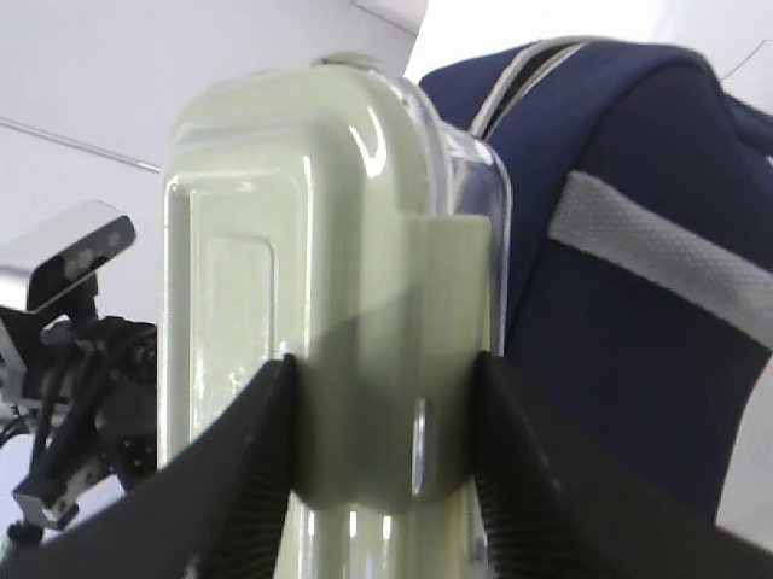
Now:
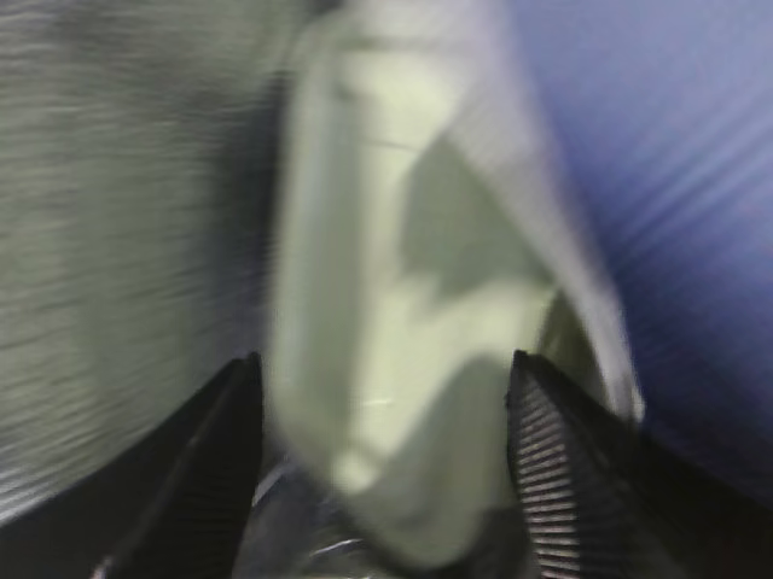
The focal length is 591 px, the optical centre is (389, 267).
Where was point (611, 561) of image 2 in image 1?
on the gripper
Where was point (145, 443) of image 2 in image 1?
on the gripper
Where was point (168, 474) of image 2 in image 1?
on the gripper
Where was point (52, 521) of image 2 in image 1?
on the gripper
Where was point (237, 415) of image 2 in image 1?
on the gripper
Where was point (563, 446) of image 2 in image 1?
on the gripper
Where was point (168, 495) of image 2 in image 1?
on the gripper
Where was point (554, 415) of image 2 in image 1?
on the gripper
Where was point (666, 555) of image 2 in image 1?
on the gripper
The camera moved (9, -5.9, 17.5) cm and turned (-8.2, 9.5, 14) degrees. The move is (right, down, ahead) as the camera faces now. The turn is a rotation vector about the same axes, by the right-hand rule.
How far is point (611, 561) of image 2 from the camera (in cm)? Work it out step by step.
Same point in image 1: it moves with the camera, so can't triangulate
Estimated depth ≈ 7.3 cm
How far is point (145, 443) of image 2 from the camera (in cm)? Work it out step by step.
Same point in image 1: it moves with the camera, so can't triangulate
Estimated depth ≈ 8.2 cm
